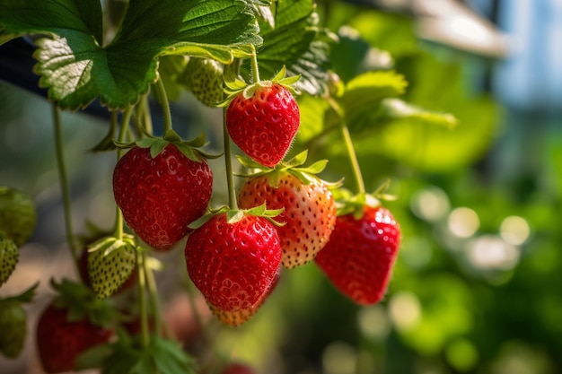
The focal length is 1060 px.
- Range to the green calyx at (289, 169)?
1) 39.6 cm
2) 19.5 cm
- 1)
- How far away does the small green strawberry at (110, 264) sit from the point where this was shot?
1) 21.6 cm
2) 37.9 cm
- 2)
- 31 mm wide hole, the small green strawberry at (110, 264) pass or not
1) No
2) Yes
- 2)
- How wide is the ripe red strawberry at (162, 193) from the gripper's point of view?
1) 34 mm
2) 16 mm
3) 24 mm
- 1)
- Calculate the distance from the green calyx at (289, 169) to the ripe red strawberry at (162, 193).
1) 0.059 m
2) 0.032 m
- 1)
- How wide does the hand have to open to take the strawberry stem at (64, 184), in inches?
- 0.1 in
